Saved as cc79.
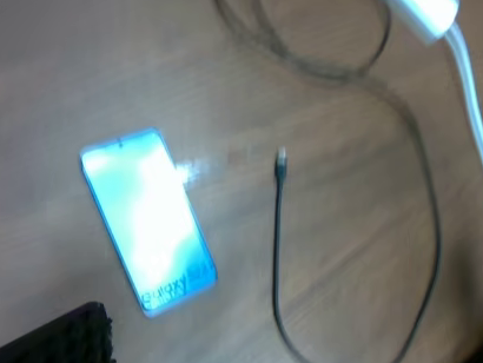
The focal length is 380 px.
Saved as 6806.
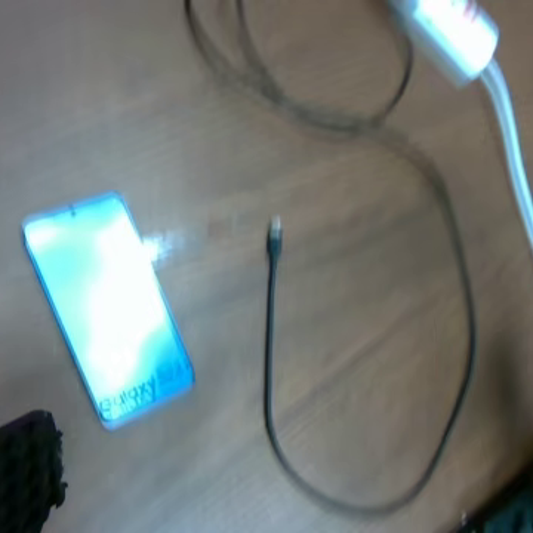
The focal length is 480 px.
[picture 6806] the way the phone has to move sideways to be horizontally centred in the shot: right.
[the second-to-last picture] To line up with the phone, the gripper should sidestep left.
